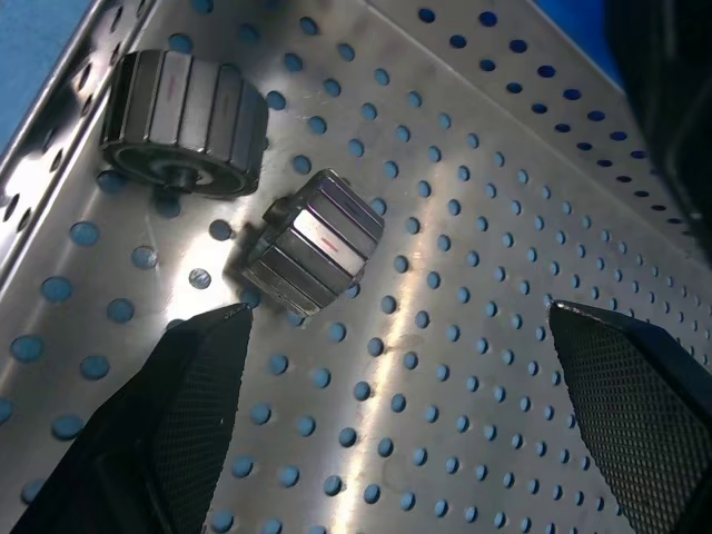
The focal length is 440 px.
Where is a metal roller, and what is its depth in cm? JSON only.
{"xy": [184, 122], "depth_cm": 10.4}
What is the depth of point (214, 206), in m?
0.136
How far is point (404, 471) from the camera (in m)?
0.167
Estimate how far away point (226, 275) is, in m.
0.137
